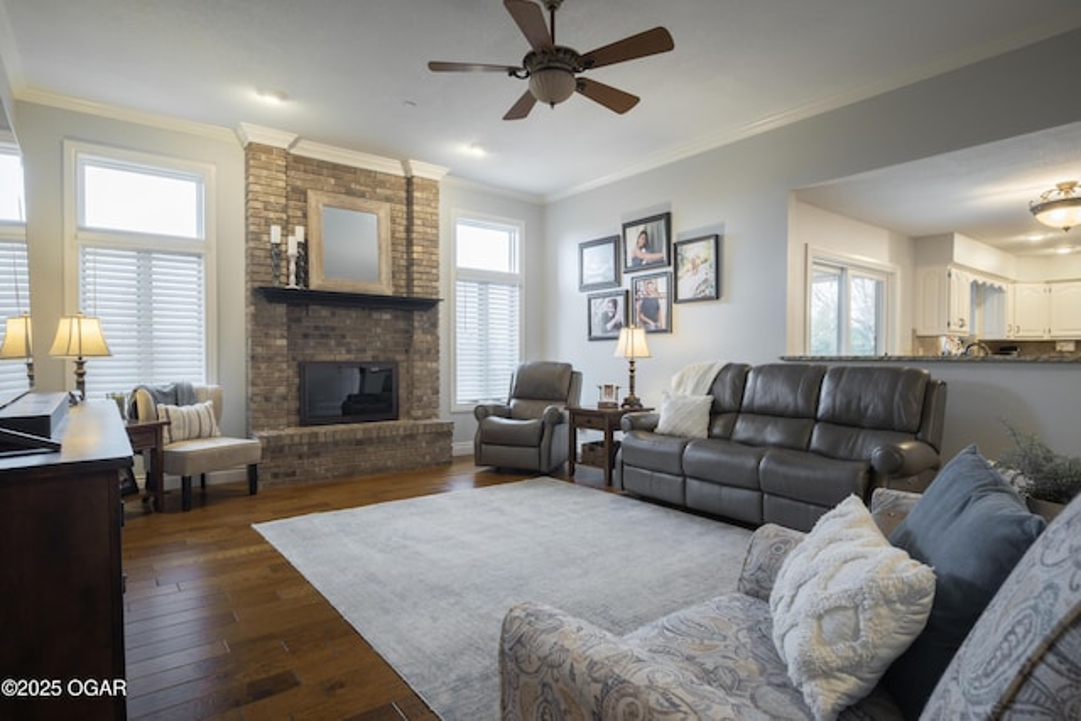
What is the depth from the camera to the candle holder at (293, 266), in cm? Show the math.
Edges: (293, 252), (292, 287)
Physical size parallel to the image plane ≈ 32.4 cm
Size in pixels = √((293 − 292)² + (287 − 252)²) = 35 px
Focal length ≈ 560 px
Distance = focal length × physical size ÷ size in pixels = 560 × 32.4 ÷ 35 = 518.4 cm
